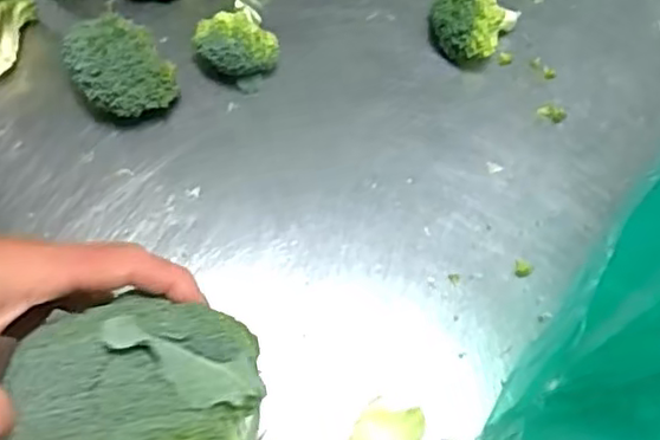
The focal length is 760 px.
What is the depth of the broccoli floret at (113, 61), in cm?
47.3
